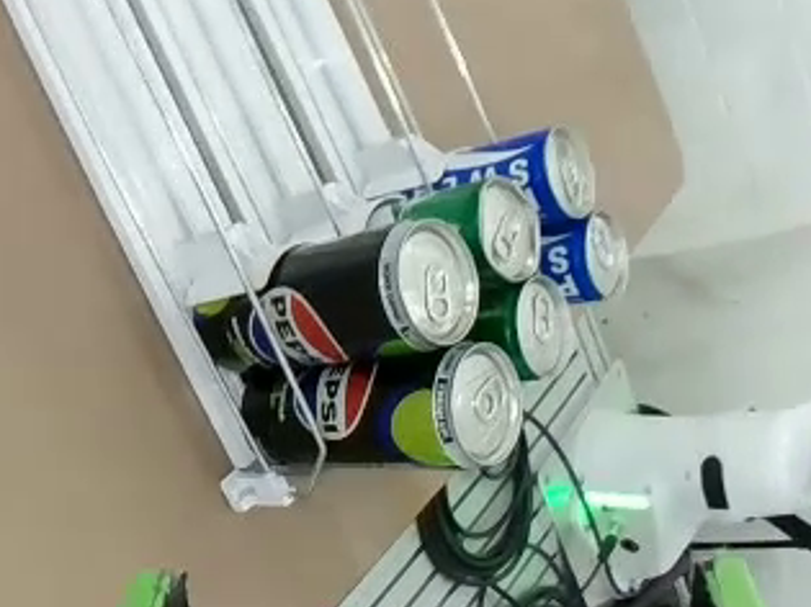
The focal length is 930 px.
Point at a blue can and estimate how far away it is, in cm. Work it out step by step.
Location: (585, 258)
Edges: (571, 230), (604, 297)
Size in pixels = sqrt((604 - 571)^2 + (297 - 230)^2) = 75 px
Real size: about 4.1 cm
Depth = focal length * real size / size in pixels = 930 * 4.1 / 75 = 50.8 cm
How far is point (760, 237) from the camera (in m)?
1.863
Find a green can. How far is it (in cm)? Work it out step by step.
Location: (493, 209)
Edges: (443, 187), (539, 262)
Size in pixels = sqrt((539 - 443)^2 + (262 - 187)^2) = 122 px
Real size: about 5.9 cm
Depth = focal length * real size / size in pixels = 930 * 5.9 / 122 = 45.0 cm
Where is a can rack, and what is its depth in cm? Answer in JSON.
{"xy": [230, 129], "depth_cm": 49.9}
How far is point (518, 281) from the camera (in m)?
0.431
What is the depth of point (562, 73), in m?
0.786
